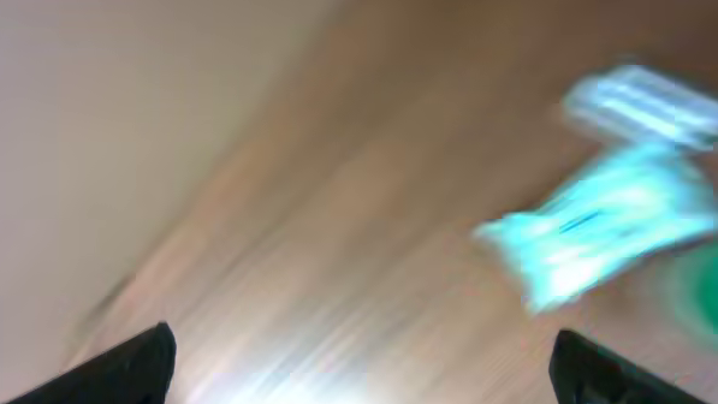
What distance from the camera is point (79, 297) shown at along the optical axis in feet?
1.473

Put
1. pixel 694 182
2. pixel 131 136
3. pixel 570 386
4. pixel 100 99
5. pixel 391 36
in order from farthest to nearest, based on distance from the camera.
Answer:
1. pixel 391 36
2. pixel 131 136
3. pixel 100 99
4. pixel 694 182
5. pixel 570 386

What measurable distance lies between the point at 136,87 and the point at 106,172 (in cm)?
9.2

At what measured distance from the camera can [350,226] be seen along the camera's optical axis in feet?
1.280

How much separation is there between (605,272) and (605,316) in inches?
1.34

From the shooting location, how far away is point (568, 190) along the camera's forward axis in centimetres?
32.0

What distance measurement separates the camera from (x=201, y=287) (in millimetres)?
442

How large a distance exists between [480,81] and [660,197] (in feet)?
0.582

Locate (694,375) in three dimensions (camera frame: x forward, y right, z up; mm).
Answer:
(271, 238, -123)

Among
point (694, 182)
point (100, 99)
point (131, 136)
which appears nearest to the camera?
point (694, 182)

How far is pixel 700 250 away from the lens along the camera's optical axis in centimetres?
28.0

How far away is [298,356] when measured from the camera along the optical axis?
15.14 inches

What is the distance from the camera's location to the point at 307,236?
40.6cm

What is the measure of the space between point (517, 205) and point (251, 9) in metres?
0.306

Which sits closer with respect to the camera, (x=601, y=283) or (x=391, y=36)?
(x=601, y=283)

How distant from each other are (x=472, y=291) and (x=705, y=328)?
0.163 meters

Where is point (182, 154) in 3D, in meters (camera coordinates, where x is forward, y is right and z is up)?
(0.422, -0.191, 0.051)

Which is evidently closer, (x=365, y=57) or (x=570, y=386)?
(x=570, y=386)

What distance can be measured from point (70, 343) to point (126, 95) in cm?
34.5

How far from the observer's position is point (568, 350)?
87mm

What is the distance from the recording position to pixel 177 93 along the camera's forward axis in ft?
1.221

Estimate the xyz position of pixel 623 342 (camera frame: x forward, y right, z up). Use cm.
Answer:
(29.0, 20.0, -10.6)

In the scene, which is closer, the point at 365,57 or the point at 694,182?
the point at 694,182
